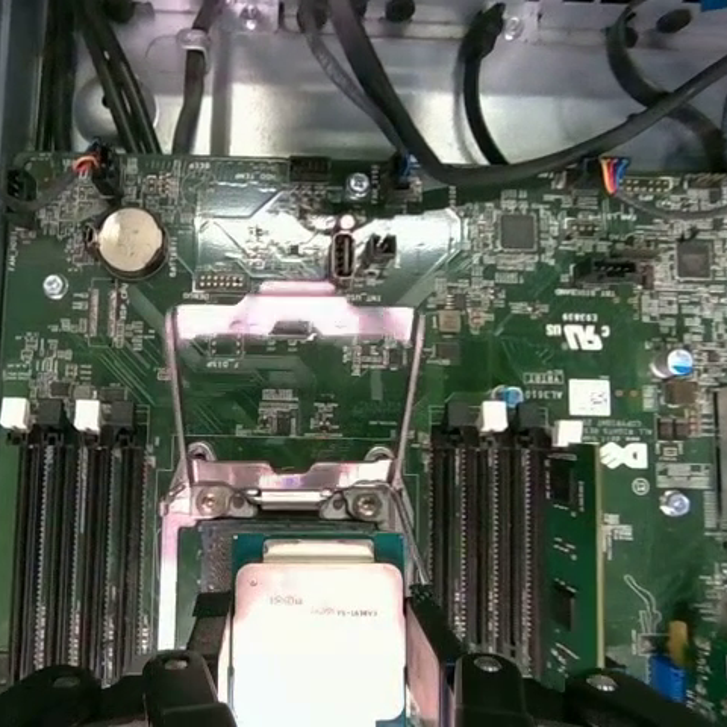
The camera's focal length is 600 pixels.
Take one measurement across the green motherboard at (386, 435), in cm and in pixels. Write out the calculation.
Actual size ≈ 21.7 cm
Edges: (2, 423), (716, 447)
Apparent size = √((716 − 2)² + (447 − 423)²) = 714 px
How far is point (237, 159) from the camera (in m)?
0.19
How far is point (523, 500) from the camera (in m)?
0.18
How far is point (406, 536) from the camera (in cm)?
18.2
